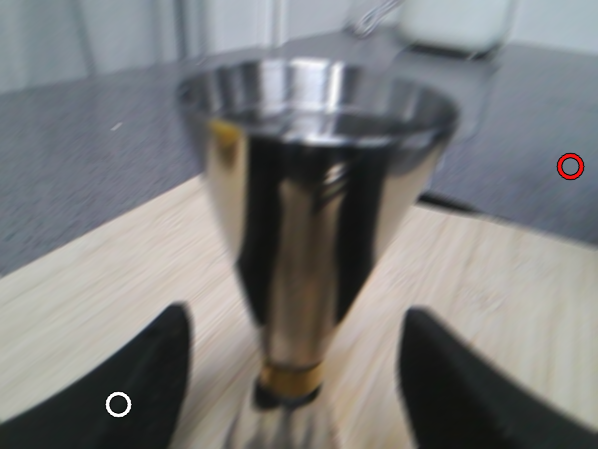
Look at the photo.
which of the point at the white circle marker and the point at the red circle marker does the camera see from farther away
point at the red circle marker

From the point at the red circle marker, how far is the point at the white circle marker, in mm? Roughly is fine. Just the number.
453

